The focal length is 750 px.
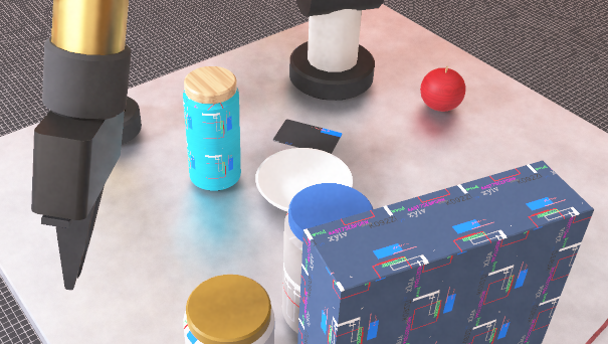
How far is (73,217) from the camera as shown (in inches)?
20.62

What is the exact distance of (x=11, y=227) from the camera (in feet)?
2.946

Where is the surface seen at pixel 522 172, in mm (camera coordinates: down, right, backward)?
(0, 159, -549)

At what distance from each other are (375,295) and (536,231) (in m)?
0.122

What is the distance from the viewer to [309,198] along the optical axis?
0.732 meters

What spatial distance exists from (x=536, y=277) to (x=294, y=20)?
82.71 inches

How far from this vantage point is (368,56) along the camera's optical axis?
1.152 m

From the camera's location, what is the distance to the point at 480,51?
244.0 centimetres

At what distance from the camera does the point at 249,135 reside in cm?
105.1

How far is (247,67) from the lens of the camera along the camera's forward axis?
118.1 centimetres

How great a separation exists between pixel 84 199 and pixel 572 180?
2.302 feet

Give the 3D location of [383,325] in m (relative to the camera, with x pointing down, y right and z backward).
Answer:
(0.103, 0.053, -0.504)

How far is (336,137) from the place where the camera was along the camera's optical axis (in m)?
1.053

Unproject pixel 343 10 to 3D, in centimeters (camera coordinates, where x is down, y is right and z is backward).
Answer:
(-22.8, 5.5, -105.0)

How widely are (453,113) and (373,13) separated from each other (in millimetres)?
309

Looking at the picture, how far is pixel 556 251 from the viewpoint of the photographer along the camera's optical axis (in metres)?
0.539
